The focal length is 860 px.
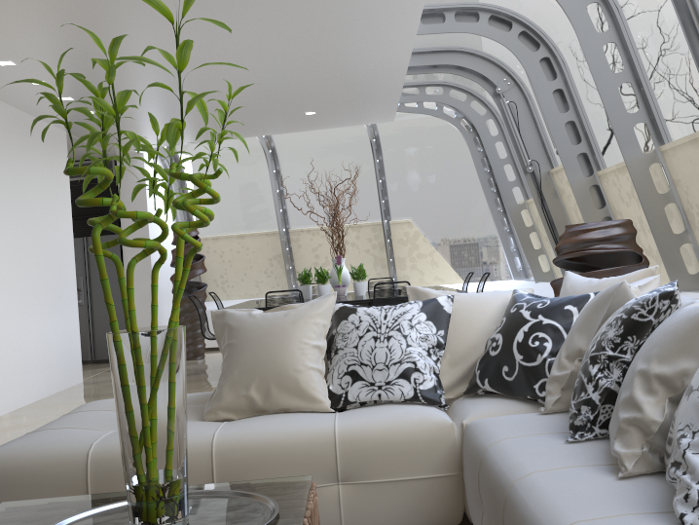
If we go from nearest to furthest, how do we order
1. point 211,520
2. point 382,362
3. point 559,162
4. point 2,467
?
point 211,520 < point 2,467 < point 382,362 < point 559,162

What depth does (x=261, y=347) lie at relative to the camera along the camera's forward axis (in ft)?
12.0

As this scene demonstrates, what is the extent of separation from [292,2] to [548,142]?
3765mm

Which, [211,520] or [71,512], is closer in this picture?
[211,520]

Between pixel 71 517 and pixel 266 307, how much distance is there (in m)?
5.58

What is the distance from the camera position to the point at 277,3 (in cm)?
589

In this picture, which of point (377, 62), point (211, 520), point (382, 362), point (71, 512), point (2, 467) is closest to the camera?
point (211, 520)

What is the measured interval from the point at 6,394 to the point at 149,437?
6.38 metres

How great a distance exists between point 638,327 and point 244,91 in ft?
21.7

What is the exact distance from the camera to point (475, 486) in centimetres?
286

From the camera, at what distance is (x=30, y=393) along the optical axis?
8585 millimetres

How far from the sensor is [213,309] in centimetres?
1306

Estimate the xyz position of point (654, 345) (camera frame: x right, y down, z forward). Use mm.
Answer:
(806, 219, 2245)

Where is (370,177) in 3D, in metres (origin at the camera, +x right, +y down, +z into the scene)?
(0.31, -1.23, 12.51)

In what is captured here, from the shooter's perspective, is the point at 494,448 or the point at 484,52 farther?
the point at 484,52

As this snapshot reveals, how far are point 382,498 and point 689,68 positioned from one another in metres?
3.35

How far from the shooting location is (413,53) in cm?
883

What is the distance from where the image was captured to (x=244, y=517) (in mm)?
2316

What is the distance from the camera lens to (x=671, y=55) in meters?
5.24

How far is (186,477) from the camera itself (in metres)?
2.30

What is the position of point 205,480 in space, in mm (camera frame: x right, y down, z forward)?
(-528, 804, 3235)

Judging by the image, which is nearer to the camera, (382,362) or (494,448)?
(494,448)

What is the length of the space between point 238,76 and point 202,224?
6.00 m
